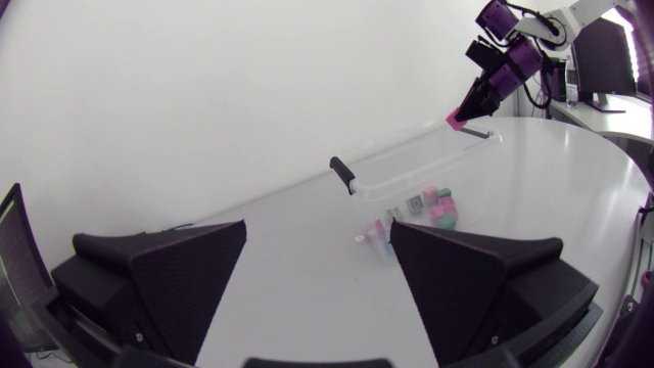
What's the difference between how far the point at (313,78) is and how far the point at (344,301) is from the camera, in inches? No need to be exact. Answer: roughly 15 in
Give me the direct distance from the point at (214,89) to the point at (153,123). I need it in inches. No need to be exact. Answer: roughly 9 in
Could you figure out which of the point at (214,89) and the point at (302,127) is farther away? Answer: the point at (302,127)
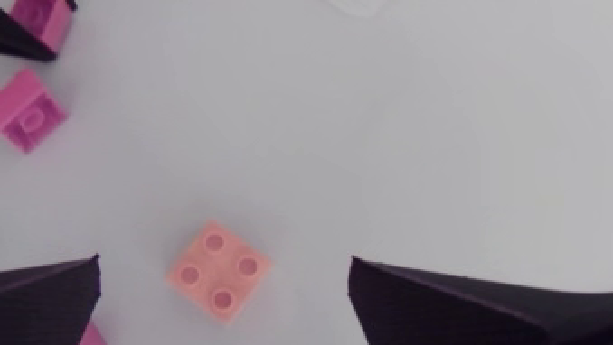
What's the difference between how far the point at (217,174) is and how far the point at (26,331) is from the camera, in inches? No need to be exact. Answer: roughly 5 in
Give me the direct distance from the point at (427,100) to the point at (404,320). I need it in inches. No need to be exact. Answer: roughly 6 in
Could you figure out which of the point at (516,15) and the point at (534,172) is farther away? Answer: the point at (516,15)
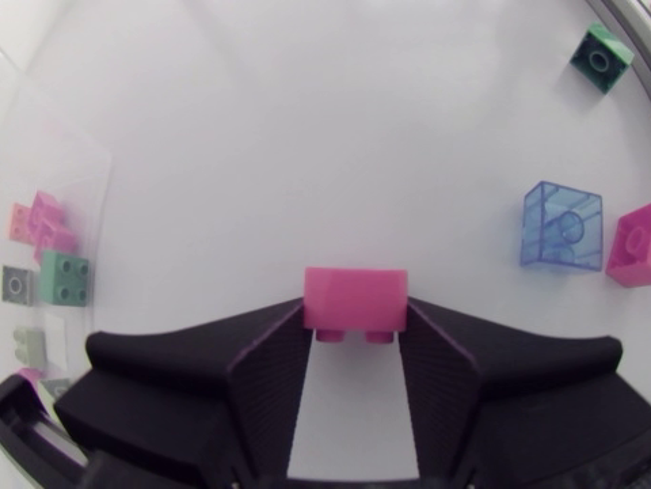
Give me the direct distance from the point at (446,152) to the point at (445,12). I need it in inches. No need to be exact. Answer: roughly 4 in
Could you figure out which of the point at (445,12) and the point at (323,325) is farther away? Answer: the point at (445,12)
